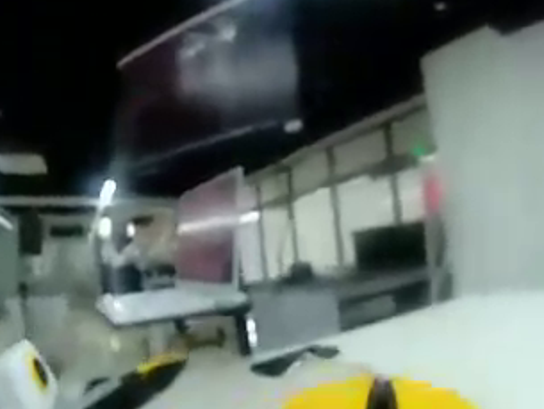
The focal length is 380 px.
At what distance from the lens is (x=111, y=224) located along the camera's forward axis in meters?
4.748

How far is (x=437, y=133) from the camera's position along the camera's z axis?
287.0 cm

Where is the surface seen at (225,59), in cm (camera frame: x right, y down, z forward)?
(-11.1, -30.4, 77.1)

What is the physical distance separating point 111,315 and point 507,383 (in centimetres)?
63.1

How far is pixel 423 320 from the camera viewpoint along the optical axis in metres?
0.883

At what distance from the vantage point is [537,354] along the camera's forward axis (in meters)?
0.441

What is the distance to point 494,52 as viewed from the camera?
2431 mm

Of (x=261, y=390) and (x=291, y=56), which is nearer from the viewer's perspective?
(x=261, y=390)

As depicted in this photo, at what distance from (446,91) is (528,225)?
4.262ft

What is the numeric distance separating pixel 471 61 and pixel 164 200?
13.047 feet

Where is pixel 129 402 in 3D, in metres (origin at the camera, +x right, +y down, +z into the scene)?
(-0.131, 0.162, 0.276)

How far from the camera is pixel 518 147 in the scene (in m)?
2.300

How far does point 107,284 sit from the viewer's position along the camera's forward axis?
15.083 feet

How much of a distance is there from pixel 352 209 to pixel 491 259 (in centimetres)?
218.4

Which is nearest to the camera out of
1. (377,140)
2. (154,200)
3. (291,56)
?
(291,56)

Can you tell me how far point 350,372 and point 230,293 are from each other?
0.265 m

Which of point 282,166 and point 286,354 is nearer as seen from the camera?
point 286,354

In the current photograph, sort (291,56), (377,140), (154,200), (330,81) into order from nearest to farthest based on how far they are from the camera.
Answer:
(291,56)
(330,81)
(377,140)
(154,200)

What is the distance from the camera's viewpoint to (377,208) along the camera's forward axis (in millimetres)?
4215

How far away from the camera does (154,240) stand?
184.46 inches

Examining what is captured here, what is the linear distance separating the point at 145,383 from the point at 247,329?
0.604 metres

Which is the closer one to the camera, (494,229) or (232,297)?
(232,297)

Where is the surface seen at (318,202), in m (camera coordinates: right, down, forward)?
(0.601, -0.022, 4.895)
